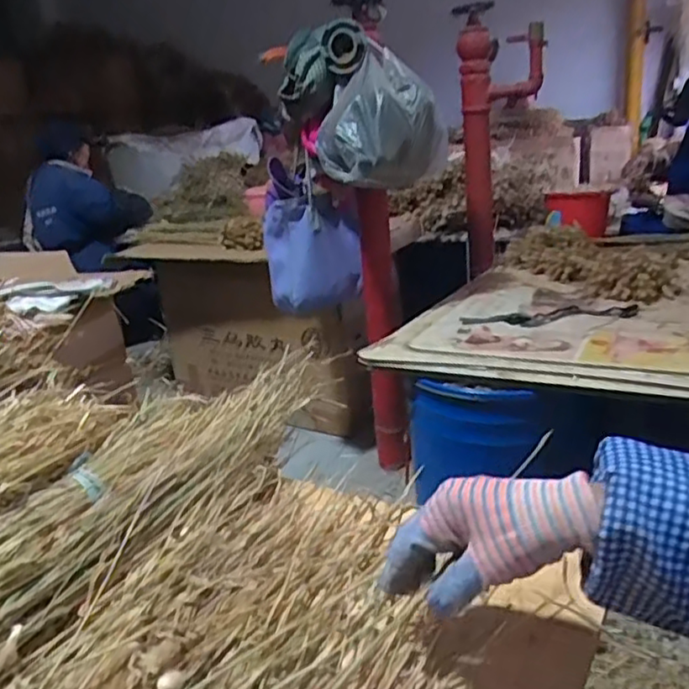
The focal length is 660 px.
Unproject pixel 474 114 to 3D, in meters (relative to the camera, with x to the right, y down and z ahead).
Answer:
(0.401, -0.709, 2.043)

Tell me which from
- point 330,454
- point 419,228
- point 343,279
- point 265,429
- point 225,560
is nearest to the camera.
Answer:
point 225,560

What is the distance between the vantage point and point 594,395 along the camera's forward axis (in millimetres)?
1041

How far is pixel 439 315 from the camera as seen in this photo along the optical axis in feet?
4.897

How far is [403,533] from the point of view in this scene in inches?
17.88

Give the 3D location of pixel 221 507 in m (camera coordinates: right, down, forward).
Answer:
(-0.116, 0.154, 0.624)

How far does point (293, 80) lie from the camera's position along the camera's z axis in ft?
4.939

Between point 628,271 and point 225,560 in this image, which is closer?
point 225,560

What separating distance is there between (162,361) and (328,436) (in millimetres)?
1102

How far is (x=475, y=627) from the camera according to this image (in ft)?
1.665

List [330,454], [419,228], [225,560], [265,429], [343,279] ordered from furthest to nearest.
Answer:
[419,228]
[330,454]
[343,279]
[265,429]
[225,560]

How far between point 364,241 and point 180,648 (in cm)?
136.1

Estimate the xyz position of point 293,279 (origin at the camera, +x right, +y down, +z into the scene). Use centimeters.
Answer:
(-12.5, -16.0, 162.4)

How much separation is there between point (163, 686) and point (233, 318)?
1.780 metres

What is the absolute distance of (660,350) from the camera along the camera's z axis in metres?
1.134

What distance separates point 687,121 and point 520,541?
2.181m

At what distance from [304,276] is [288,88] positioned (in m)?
0.437

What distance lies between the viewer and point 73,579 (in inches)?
19.73

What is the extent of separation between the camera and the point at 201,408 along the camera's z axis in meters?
0.813

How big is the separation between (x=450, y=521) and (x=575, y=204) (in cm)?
167.0

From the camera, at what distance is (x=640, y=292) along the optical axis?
56.59 inches

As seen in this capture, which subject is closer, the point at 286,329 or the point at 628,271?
the point at 628,271

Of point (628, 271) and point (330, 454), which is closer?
point (628, 271)
